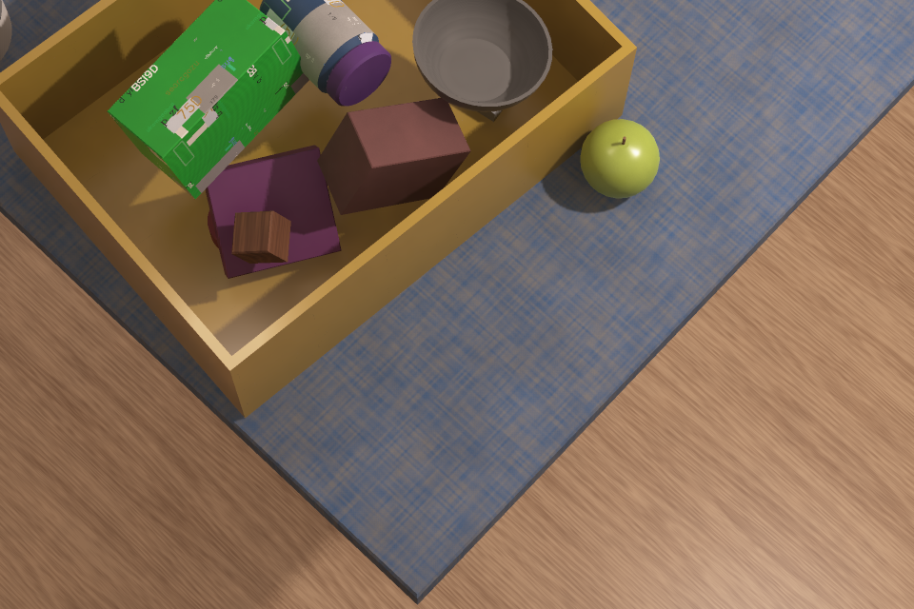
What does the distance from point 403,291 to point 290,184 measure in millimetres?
126

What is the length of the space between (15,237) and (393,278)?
118.3 centimetres

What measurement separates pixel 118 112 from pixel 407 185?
0.226 metres

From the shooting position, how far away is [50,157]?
1.424 m

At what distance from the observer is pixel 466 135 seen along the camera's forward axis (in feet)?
5.128

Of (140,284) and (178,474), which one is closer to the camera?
(140,284)

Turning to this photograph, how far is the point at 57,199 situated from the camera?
1531 mm

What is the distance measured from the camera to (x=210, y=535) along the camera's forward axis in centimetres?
239.4

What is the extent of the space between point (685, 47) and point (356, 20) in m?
0.307

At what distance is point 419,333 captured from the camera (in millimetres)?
1507

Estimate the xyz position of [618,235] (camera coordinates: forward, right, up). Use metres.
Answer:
(1.538, 0.130, 0.056)

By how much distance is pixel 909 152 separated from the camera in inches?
101.88

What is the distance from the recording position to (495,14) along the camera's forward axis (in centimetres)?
150.0

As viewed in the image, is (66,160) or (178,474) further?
(178,474)

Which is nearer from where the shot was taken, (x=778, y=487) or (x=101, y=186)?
(x=101, y=186)

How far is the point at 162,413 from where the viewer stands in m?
2.447

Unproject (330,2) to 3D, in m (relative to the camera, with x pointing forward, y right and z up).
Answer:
(1.450, -0.096, 0.230)
